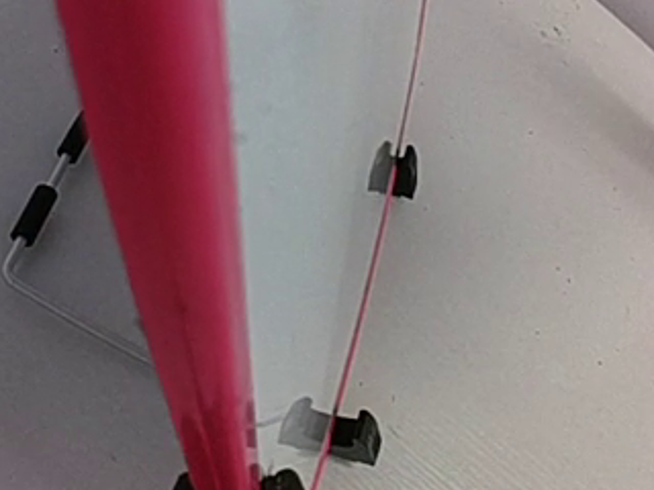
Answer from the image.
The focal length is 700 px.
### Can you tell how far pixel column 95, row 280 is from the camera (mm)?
I'd say 287 mm.

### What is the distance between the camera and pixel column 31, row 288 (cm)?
About 27.2 cm.

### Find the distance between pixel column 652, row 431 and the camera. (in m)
I'd estimate 0.387 m.

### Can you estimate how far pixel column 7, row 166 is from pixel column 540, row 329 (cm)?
About 29.7 cm apart.

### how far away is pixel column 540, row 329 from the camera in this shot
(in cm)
The camera is 38.9 cm from pixel column 540, row 329.

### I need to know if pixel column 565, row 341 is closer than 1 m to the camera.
yes

